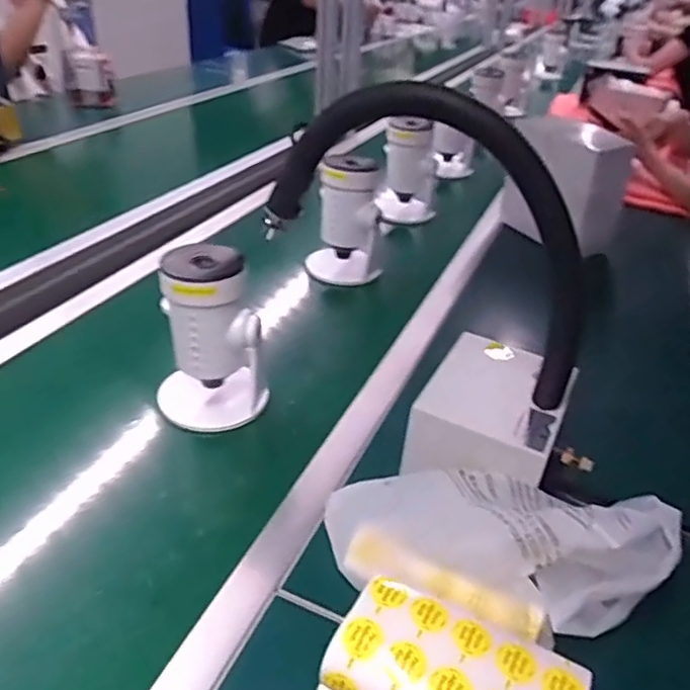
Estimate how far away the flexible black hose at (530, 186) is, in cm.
56.1
